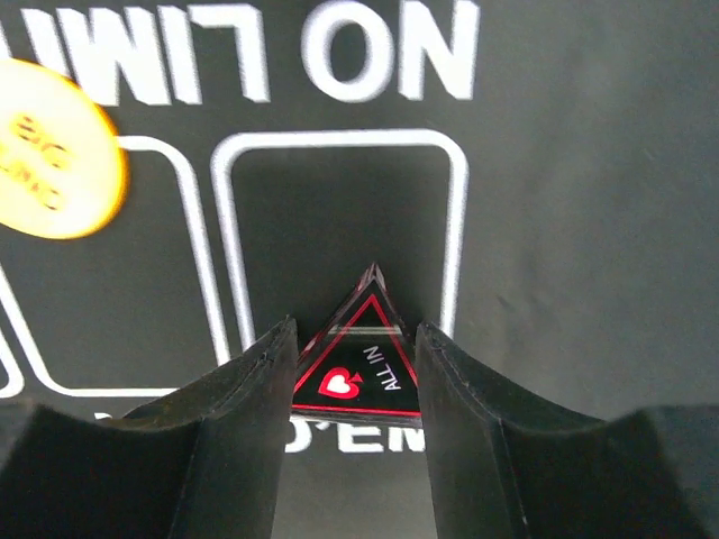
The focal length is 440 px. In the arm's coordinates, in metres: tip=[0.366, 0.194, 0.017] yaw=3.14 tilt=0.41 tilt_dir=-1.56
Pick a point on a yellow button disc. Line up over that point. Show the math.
Yellow button disc: at (49, 153)
Where the gripper would land: (355, 332)
Offset right in the image ≈ -0.085 m
Offset up in the image ≈ 0.060 m
Image right, in the arm's axes = (cos(yaw), sin(yaw)) = (cos(3.14), sin(3.14)) = (-1.000, 0.002)
Image up, in the arm's axes = (-sin(yaw), cos(yaw)) = (-0.002, -1.000)
Move = offset right × image right + offset up × image up = -0.085 × (-1.000, 0.002) + 0.060 × (-0.002, -1.000) = (0.085, -0.060) m
New position = tip + move = (0.366, 0.194) + (0.085, -0.060) = (0.451, 0.134) m
Distance to move = √(0.085² + (-0.060)²) = 0.104 m
Lined up before the move (within 0.02 m)? 0.104 ≥ 0.02, so no
